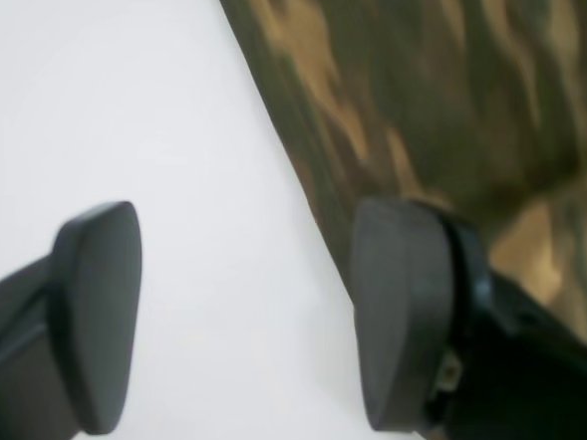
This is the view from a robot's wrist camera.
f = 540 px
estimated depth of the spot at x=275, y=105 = 9 in
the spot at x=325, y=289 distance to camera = 9 in
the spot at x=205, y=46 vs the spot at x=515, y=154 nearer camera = The spot at x=515, y=154
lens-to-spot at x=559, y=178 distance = 8 in
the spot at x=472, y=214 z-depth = 8 in
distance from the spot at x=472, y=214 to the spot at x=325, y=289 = 3 in
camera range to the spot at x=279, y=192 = 9 in
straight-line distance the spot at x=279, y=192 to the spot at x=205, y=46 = 3 in
